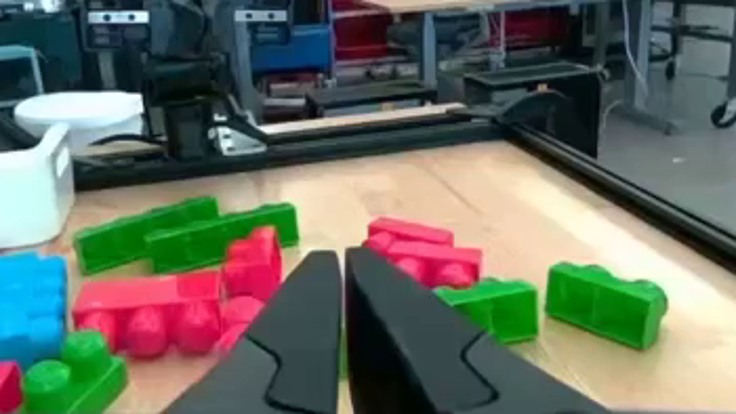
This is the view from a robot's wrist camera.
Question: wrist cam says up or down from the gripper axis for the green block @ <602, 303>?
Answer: down

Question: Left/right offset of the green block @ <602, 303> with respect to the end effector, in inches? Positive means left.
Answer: -7.3

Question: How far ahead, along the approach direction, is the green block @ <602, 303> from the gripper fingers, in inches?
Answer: 10.0

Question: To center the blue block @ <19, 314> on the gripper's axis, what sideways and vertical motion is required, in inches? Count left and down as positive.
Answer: 6.8, 7.5

